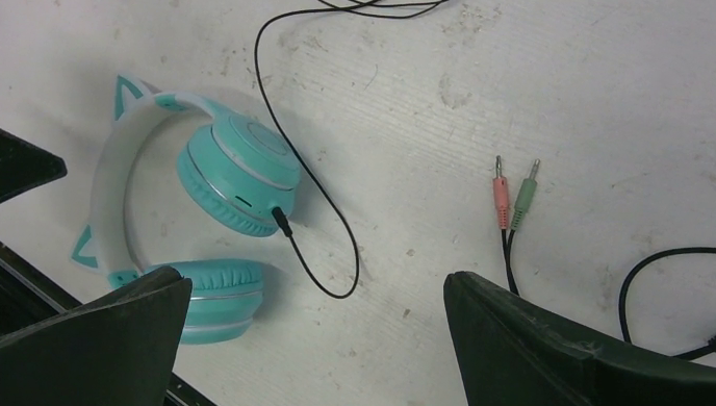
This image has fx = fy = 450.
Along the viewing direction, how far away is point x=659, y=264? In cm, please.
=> 28.0
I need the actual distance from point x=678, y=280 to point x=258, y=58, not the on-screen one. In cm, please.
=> 31.7
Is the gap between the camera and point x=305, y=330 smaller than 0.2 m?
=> nope
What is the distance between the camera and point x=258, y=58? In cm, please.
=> 34.9
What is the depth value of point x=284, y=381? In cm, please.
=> 34.7
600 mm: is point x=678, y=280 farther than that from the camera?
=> nope
